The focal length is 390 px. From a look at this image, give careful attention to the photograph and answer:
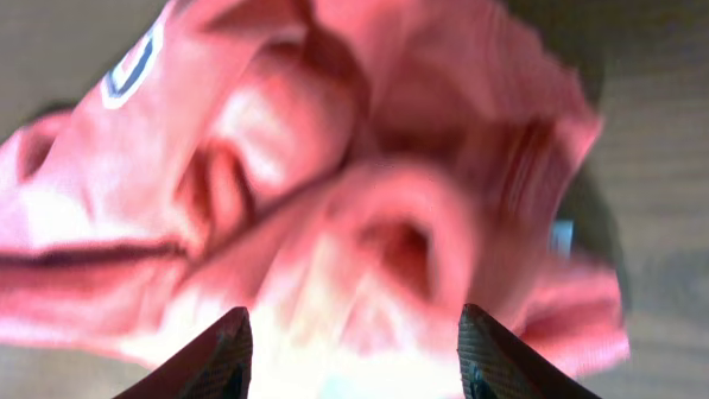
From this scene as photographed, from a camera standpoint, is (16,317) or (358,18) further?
(16,317)

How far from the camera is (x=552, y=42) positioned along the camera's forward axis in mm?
133

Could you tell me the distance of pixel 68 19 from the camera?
0.555 ft

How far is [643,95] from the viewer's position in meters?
0.13

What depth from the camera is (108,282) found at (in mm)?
203

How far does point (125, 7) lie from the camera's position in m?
0.16

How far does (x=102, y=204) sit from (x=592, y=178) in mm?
223

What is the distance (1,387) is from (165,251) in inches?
11.74

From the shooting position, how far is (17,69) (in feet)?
0.61

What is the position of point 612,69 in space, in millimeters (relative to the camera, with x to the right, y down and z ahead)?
(89, -45, 133)

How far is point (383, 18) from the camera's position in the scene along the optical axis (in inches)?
5.33

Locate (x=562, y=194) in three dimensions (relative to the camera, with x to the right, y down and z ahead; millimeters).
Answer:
(80, -2, 149)

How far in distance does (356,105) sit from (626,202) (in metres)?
0.11

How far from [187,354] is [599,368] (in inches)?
7.92

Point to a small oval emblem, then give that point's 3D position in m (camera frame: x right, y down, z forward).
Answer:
(131, 69), at (-0.095, -0.055, 0.162)

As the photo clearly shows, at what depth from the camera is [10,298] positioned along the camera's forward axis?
219mm

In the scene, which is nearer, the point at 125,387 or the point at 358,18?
the point at 358,18

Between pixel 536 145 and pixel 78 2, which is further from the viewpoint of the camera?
pixel 78 2
